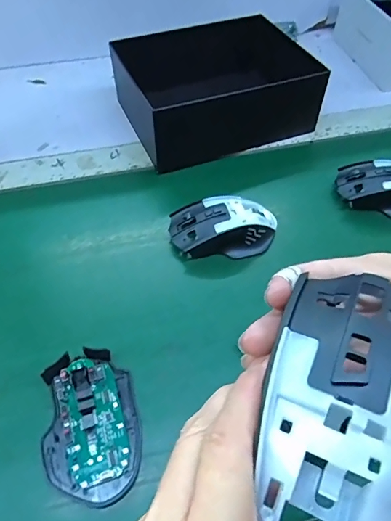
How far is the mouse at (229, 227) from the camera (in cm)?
43.7
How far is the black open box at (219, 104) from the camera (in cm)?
55.3
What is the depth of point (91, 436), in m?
0.32
